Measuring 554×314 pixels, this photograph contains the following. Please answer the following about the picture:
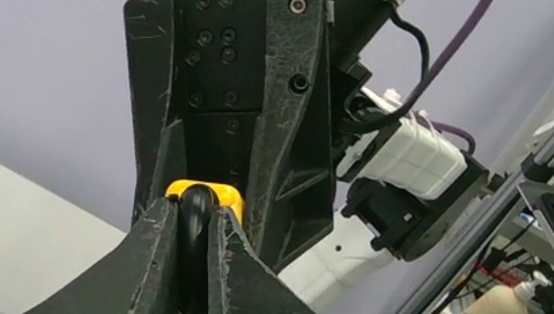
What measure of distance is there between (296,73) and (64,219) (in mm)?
726

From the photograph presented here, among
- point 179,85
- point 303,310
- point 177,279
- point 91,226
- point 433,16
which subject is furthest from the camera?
point 91,226

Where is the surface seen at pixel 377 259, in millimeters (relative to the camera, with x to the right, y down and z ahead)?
(99, 102, 600)

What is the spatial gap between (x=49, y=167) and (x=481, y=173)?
26.36 inches

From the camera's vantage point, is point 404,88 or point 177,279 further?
point 404,88

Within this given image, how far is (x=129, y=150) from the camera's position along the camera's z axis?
0.907 metres

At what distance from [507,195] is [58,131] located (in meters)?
0.656

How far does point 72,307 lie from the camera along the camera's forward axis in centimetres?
7.9

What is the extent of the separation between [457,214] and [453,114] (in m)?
0.301

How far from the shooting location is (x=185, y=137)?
0.249 metres

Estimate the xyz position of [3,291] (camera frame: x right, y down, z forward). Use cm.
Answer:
(-34.3, 16.9, 70.3)

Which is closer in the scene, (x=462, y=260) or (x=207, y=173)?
(x=207, y=173)

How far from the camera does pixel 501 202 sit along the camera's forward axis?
0.787m

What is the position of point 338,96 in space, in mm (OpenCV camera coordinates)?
(36, -36, 356)

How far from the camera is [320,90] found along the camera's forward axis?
0.228 meters

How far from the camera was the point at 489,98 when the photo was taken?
0.846 meters

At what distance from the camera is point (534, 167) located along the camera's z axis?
76.7cm

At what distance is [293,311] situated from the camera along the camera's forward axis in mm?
81

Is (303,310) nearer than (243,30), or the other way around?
(303,310)

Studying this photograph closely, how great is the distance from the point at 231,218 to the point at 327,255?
487mm

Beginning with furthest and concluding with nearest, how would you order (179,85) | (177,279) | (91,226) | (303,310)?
(91,226) > (179,85) > (177,279) > (303,310)

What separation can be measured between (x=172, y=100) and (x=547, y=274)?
113.6cm

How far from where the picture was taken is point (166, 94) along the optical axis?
22.2cm
